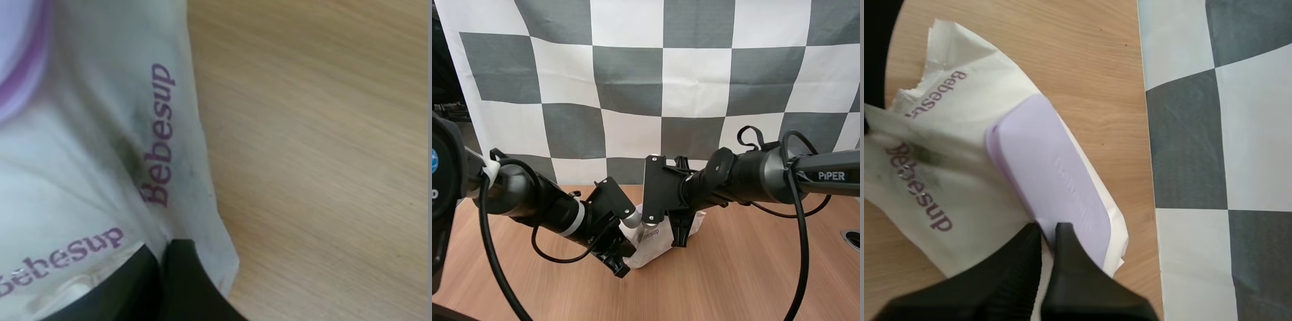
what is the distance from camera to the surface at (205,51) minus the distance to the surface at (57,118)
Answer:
about 4.2in
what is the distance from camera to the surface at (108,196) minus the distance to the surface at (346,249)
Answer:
about -2.4in
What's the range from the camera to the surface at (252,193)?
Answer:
about 7.2in
